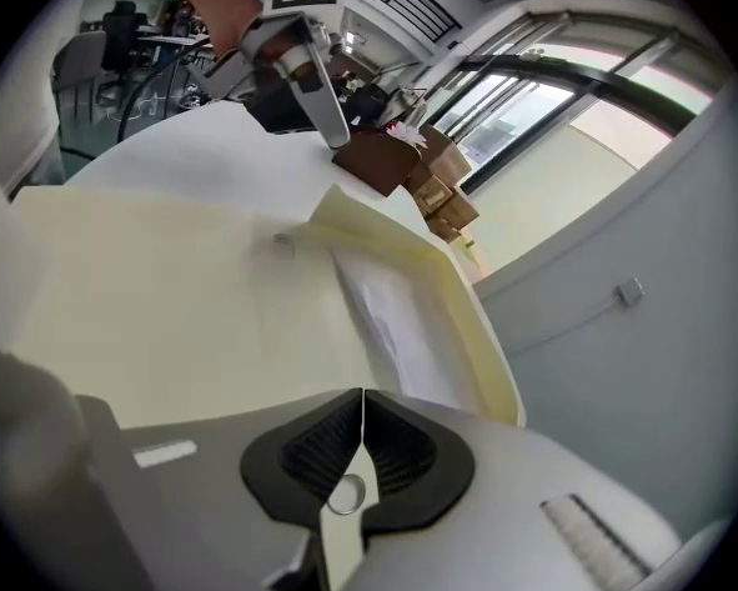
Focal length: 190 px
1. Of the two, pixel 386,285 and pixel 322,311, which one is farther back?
It's pixel 386,285.
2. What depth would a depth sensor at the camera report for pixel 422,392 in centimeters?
Estimated at 17.3 cm.
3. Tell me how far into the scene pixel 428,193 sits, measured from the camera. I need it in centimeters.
That's 89.4 cm.
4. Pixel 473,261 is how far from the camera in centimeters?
Looks like 125.7 cm.
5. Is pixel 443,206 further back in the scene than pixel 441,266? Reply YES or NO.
YES
